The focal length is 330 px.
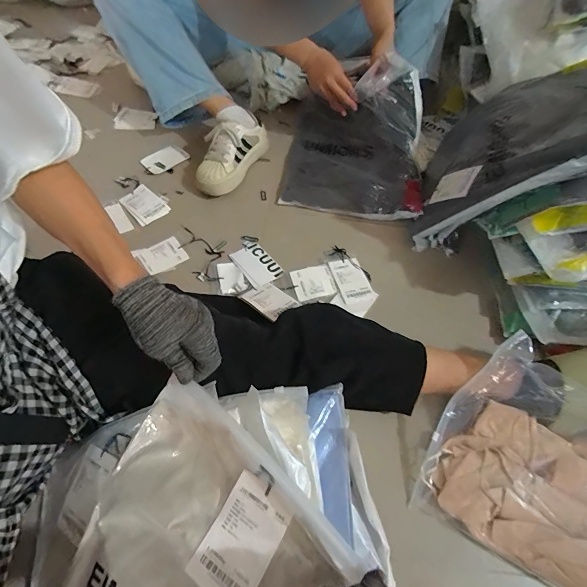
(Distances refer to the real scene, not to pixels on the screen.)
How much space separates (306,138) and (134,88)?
21.53 inches

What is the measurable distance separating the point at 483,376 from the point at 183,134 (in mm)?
897

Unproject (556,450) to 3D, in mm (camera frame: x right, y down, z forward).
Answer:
(373, 223, 469)

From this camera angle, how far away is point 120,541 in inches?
14.01

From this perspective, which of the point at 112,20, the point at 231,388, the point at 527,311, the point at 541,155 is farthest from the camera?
the point at 112,20

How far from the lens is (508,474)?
0.469 metres

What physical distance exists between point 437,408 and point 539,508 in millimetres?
172

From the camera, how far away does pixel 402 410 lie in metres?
0.507

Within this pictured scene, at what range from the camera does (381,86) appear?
777 millimetres

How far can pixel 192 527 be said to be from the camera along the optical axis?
1.082 ft

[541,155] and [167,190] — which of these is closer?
[541,155]

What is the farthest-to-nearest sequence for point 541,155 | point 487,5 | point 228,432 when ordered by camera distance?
point 487,5, point 541,155, point 228,432

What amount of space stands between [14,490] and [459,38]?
147.7 centimetres

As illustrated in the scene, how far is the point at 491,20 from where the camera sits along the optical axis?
33.11 inches

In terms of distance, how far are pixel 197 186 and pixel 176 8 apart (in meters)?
0.458

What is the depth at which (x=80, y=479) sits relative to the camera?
0.423 meters

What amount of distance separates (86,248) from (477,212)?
617 millimetres

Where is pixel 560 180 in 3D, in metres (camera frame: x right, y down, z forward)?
(0.398, -0.169, 0.494)

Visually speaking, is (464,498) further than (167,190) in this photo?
No

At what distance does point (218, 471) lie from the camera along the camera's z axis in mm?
353

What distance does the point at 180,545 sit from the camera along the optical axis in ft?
1.078

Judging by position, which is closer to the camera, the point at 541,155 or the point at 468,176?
the point at 541,155

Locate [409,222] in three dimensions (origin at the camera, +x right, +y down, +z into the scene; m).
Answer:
(0.277, -0.169, 0.788)
